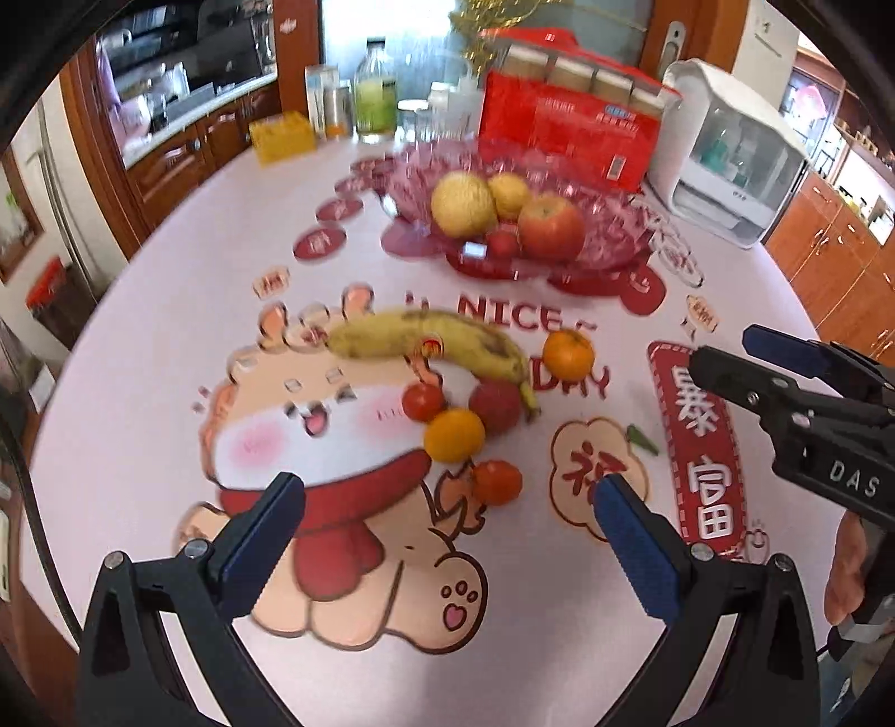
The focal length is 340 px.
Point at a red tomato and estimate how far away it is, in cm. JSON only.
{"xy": [424, 400], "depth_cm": 20.5}
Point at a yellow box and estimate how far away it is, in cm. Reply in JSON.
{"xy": [287, 135], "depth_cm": 40.2}
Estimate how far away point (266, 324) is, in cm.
25.3
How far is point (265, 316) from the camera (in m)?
0.257
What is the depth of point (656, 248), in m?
0.368
